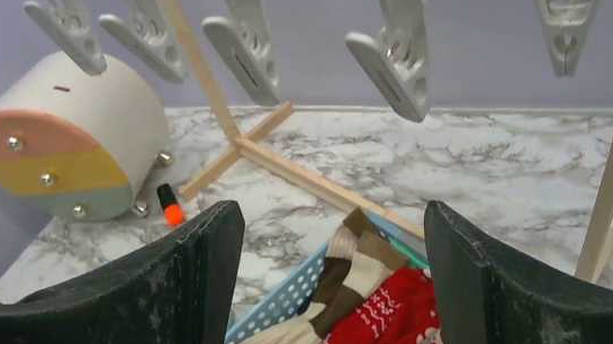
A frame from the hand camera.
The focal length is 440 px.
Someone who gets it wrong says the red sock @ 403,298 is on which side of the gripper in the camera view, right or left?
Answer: left
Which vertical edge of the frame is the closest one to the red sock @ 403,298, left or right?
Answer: right
